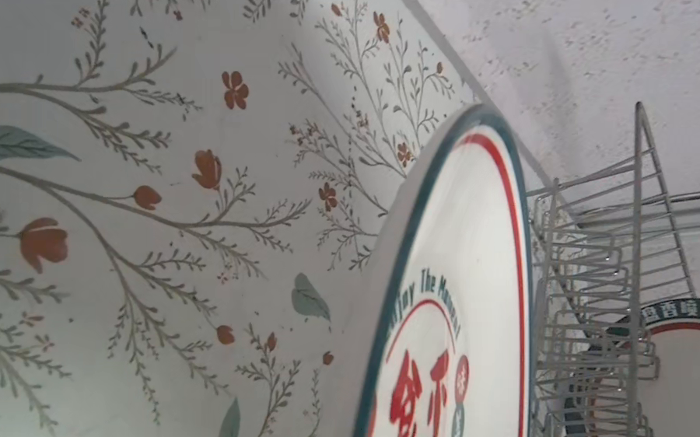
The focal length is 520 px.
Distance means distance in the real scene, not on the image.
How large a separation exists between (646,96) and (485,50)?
0.571 feet

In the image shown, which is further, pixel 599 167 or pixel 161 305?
pixel 599 167

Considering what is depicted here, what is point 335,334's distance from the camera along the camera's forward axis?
10.67 inches

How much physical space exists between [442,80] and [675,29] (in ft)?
0.683

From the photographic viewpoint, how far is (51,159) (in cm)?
16.4

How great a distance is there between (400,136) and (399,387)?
230 mm

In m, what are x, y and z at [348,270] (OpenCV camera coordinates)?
(-0.003, 0.028, 0.286)

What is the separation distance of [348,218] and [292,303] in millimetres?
64

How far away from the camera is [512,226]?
205mm

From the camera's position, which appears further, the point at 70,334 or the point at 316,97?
the point at 316,97

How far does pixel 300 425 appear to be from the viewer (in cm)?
24.0

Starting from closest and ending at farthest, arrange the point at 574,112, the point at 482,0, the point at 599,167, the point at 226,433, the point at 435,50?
the point at 226,433 → the point at 435,50 → the point at 482,0 → the point at 574,112 → the point at 599,167

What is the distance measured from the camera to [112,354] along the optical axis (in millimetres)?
170

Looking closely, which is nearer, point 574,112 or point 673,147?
point 574,112

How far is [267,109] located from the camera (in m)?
0.252

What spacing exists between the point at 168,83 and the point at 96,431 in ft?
0.408

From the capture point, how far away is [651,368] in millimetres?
549

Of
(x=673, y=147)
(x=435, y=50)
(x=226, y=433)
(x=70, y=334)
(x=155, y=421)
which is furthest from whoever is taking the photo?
(x=673, y=147)

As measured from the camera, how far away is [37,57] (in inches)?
6.51

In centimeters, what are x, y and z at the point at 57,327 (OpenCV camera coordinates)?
(-9.4, 3.3, 15.7)

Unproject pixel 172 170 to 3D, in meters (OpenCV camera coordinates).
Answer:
(-0.071, -0.017, 0.202)

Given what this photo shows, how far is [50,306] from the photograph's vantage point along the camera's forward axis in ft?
0.511

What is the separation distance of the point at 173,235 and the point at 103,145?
4.0 centimetres
